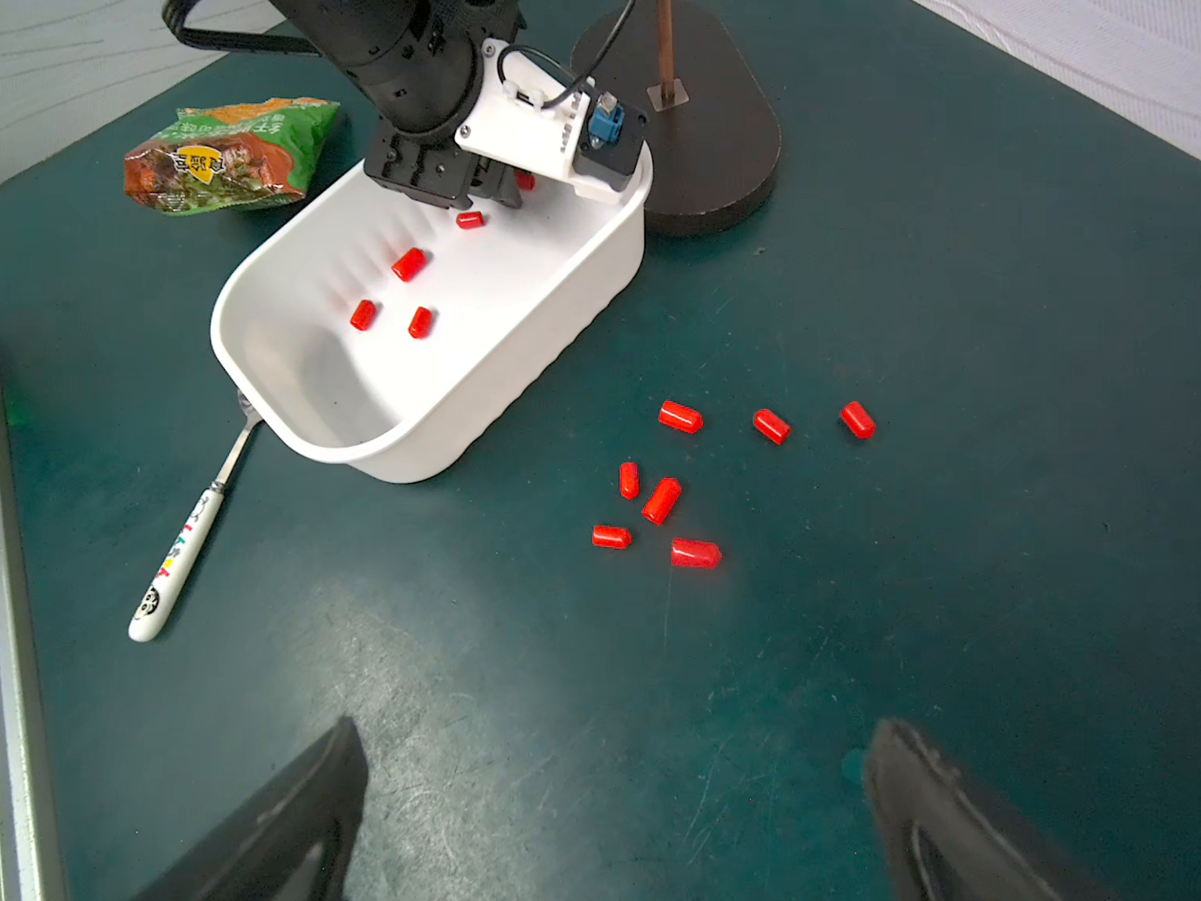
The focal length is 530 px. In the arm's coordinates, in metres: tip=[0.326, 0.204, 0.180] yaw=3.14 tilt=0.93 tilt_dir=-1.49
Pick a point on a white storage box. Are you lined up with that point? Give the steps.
White storage box: pixel (495, 390)
Going straight down, the gripper lands at: (643, 749)
Gap right in the image ≈ -0.079 m
Gap up in the image ≈ 0.169 m
Image right, in the arm's axes = (cos(yaw), sin(yaw)) = (cos(3.14), sin(3.14)) = (-1.000, 0.002)
Image up, in the arm's axes = (-sin(yaw), cos(yaw)) = (-0.002, -1.000)
Move = gap right · image right + gap up · image up = -0.079 · (-1.000, 0.002) + 0.169 · (-0.002, -1.000) = (0.079, -0.169) m
Target = tip + move = (0.326, 0.204) + (0.079, -0.169) = (0.405, 0.035) m
Length of the move = √(0.079² + (-0.169)²) = 0.187 m
Lined up (within 0.02 m)? 0.187 ≥ 0.02, so no
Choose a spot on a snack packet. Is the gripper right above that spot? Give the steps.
Snack packet: pixel (232, 154)
Going straight down, the gripper lands at: (643, 749)
Gap right in the image ≈ -0.276 m
Gap up in the image ≈ 0.340 m
Image right, in the arm's axes = (cos(yaw), sin(yaw)) = (cos(3.14), sin(3.14)) = (-1.000, 0.002)
Image up, in the arm's axes = (-sin(yaw), cos(yaw)) = (-0.002, -1.000)
Move = gap right · image right + gap up · image up = -0.276 · (-1.000, 0.002) + 0.340 · (-0.002, -1.000) = (0.275, -0.341) m
Target = tip + move = (0.326, 0.204) + (0.275, -0.341) = (0.601, -0.137) m
Length of the move = √(0.275² + (-0.341)²) = 0.438 m
Lined up (within 0.02 m)? 0.438 ≥ 0.02, so no
